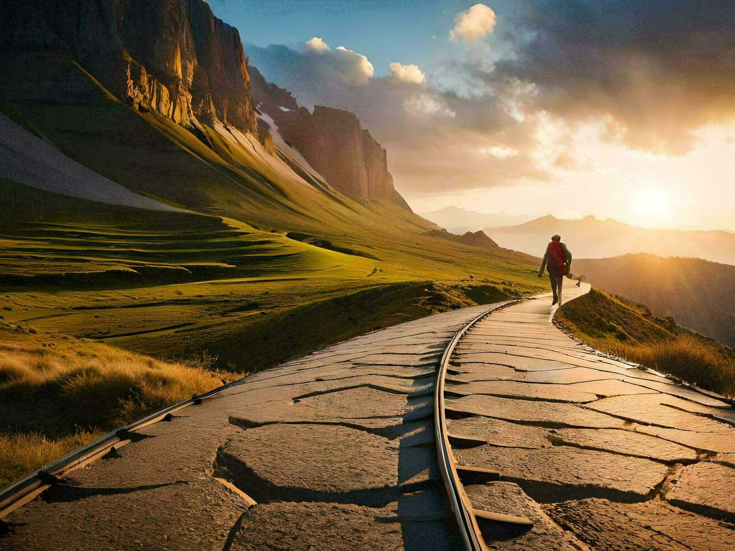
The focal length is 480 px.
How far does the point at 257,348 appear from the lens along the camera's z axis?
19.0m

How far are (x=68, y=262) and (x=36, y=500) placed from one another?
149ft

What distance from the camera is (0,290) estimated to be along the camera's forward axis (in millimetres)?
32378

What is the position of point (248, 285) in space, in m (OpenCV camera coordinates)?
(-8.61, 0.73, 35.08)

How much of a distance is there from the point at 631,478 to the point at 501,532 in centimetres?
141

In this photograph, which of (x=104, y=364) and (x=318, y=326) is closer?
(x=104, y=364)

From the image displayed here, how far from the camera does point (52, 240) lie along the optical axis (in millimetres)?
53410

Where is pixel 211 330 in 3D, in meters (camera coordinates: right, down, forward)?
(-7.19, 2.53, 22.24)

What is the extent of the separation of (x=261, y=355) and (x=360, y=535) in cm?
1597

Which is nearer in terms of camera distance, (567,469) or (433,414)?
(567,469)

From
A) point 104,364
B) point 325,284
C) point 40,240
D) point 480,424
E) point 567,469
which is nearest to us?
point 567,469

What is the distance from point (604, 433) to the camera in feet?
14.9

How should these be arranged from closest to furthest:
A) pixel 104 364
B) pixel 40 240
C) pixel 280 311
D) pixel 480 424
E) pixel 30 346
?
pixel 480 424, pixel 104 364, pixel 30 346, pixel 280 311, pixel 40 240

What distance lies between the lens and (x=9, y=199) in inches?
2946

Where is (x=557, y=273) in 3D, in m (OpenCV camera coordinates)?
(6.84, -0.06, 17.25)

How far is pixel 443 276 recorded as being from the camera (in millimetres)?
52989

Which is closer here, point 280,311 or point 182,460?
point 182,460

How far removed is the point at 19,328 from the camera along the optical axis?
70.3 ft

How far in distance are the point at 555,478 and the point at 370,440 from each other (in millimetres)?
1648

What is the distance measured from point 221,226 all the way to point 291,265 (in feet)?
87.6

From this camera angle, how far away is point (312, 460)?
157 inches

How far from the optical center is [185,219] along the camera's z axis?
73254 mm

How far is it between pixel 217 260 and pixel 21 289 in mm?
18082
